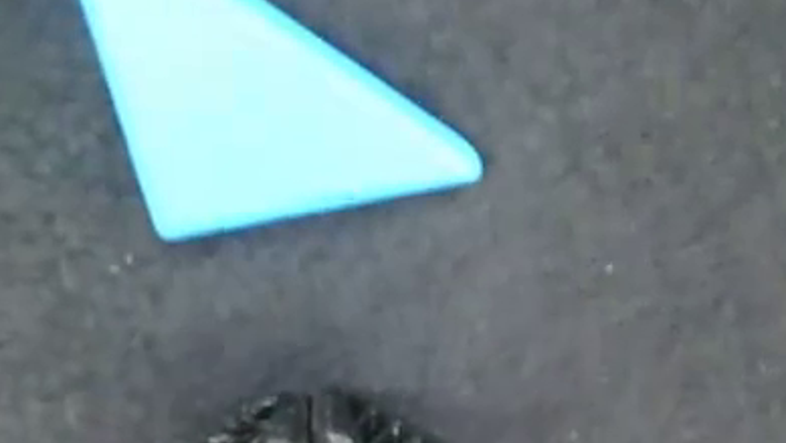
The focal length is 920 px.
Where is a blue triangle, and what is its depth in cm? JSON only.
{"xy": [237, 85], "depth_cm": 11.3}
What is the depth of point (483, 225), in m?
0.127
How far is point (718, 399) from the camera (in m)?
0.145
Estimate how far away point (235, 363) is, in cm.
13.2
